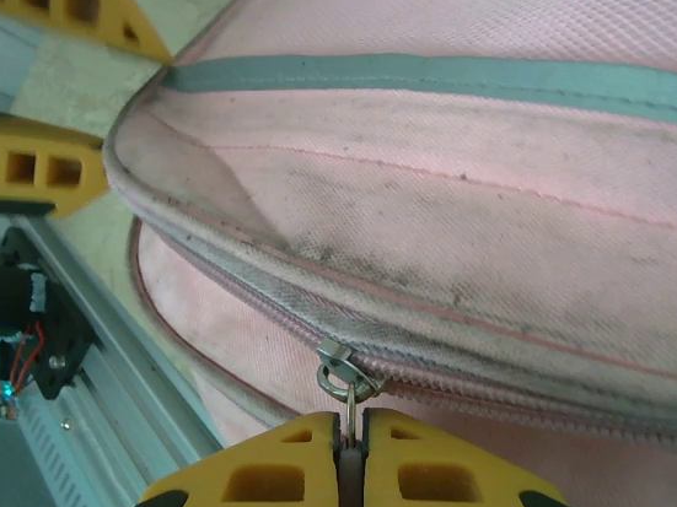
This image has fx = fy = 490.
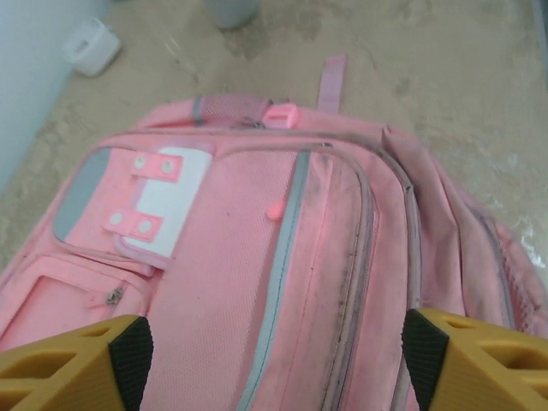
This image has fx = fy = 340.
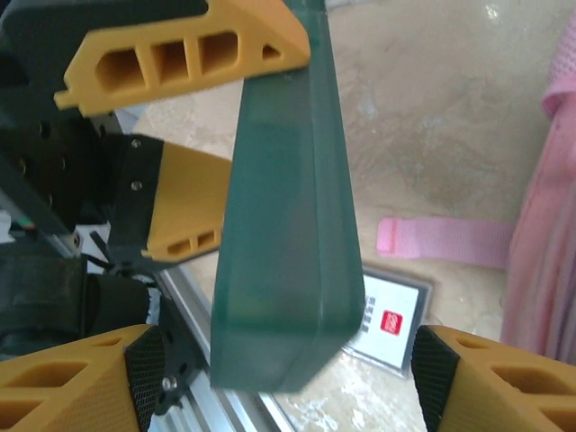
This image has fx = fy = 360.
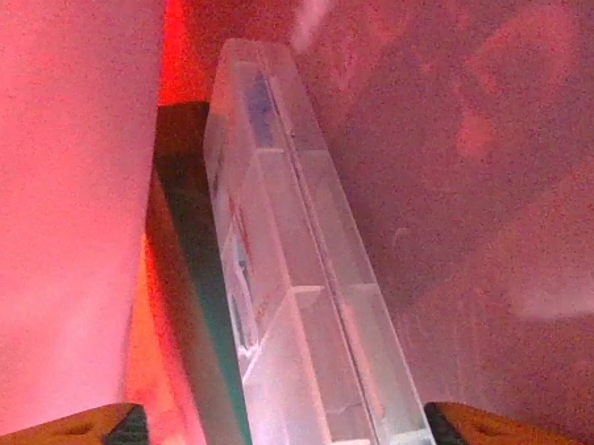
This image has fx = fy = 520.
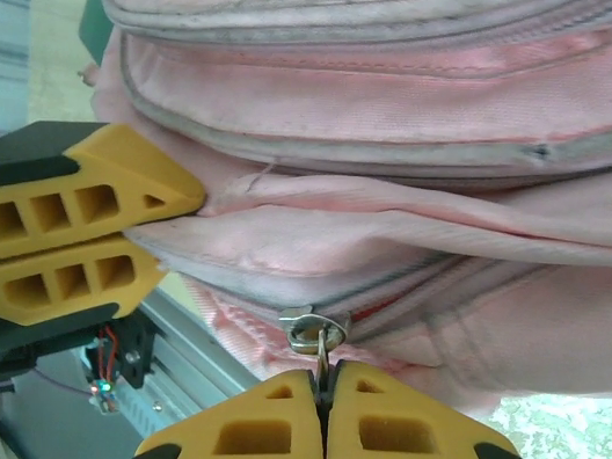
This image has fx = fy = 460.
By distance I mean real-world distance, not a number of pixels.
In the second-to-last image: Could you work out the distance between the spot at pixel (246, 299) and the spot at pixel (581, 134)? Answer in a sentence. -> The distance separating the spot at pixel (246, 299) and the spot at pixel (581, 134) is roughly 0.079 meters.
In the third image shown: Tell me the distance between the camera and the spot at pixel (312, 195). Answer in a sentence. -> In camera coordinates, the spot at pixel (312, 195) has a depth of 0.075 meters.
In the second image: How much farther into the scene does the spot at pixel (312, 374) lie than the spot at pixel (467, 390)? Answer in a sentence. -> Subtracting the depth of the spot at pixel (467, 390) from that of the spot at pixel (312, 374) gives 0.116 meters.
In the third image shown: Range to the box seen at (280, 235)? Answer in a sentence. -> The distance between the lens and the box seen at (280, 235) is 0.071 meters.
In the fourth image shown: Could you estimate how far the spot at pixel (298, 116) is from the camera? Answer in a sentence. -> Measured from the camera, the spot at pixel (298, 116) is 0.129 meters away.
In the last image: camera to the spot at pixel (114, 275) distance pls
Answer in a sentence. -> Along the camera's viewing axis, the spot at pixel (114, 275) is 0.143 meters out.
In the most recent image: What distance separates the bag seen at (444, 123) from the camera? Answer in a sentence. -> The camera sees the bag seen at (444, 123) at a depth of 0.092 meters.
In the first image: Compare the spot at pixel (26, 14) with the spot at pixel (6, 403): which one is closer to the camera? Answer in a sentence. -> Weighing the spot at pixel (26, 14) against the spot at pixel (6, 403) for camera distance, the nearer is the spot at pixel (26, 14).
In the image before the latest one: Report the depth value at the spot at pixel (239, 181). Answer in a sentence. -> The image puts the spot at pixel (239, 181) at a depth of 0.131 meters.
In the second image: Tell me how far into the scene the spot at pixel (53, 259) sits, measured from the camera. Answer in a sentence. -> The spot at pixel (53, 259) has a depth from the camera of 0.312 meters.
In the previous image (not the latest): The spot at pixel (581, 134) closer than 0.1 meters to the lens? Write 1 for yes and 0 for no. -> 1
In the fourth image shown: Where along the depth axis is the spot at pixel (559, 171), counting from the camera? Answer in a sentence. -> The estimated depth of the spot at pixel (559, 171) from the camera is 0.076 meters.
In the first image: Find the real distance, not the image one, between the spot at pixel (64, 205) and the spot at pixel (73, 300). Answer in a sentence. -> Going straight from the spot at pixel (64, 205) to the spot at pixel (73, 300) covers 0.291 meters.
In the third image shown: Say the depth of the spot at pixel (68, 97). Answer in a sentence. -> The depth at the spot at pixel (68, 97) is 0.080 meters.
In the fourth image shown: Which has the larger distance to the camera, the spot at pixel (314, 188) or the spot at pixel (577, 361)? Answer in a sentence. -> Depth comparison of the spot at pixel (314, 188) and the spot at pixel (577, 361): the farther is the spot at pixel (314, 188).
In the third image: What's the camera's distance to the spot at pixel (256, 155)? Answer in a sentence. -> The camera sees the spot at pixel (256, 155) at a depth of 0.083 meters.
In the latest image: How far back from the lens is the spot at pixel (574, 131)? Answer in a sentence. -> The depth at the spot at pixel (574, 131) is 0.078 meters.
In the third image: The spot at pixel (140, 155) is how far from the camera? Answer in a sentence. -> The distance between the camera and the spot at pixel (140, 155) comes out to 0.159 meters.
